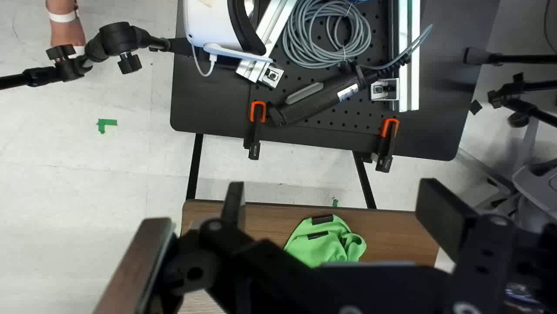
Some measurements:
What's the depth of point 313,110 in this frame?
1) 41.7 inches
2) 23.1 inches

2

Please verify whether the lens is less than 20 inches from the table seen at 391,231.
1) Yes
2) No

2

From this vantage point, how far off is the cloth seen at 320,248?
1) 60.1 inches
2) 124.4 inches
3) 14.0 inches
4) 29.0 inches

4

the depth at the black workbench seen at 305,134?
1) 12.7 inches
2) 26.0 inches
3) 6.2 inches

2

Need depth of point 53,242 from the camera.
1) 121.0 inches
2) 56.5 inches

2

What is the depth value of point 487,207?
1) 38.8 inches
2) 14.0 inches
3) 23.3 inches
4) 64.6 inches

4

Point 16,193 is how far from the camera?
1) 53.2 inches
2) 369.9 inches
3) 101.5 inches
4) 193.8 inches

1

